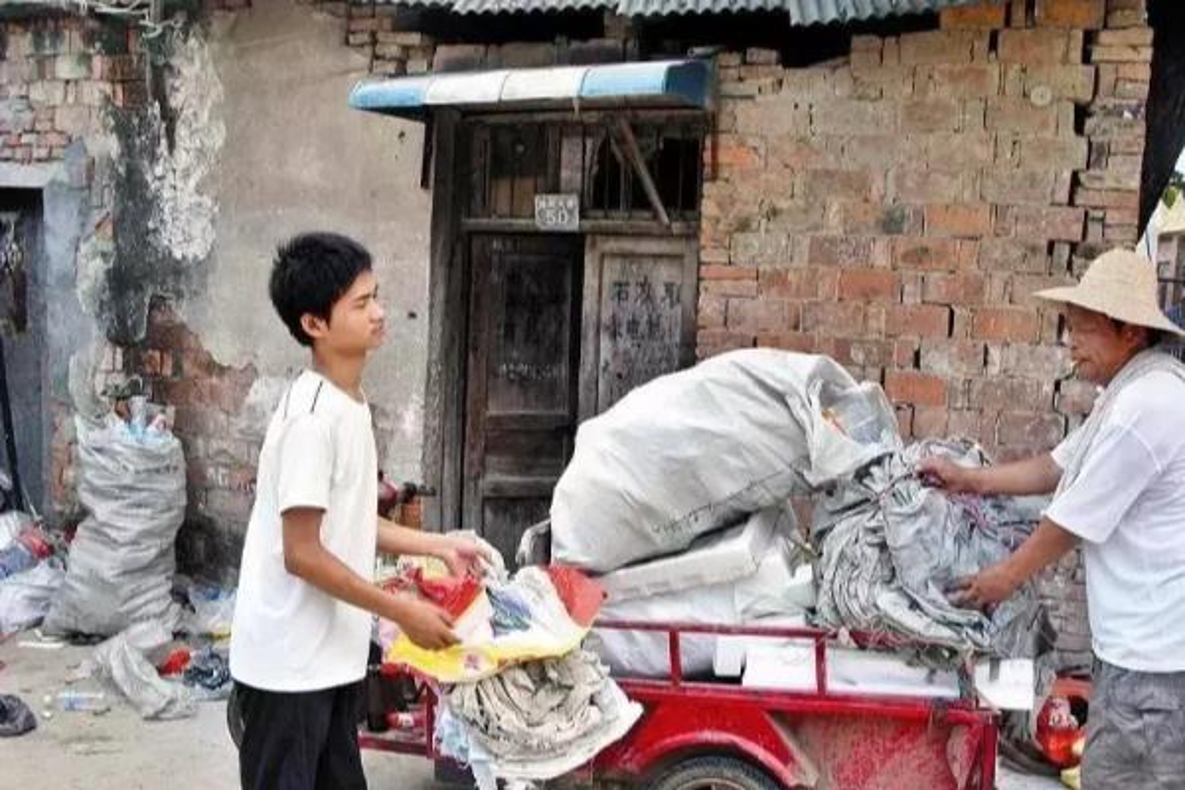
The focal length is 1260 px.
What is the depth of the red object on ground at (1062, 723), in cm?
486.3
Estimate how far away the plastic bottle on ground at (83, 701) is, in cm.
604.3
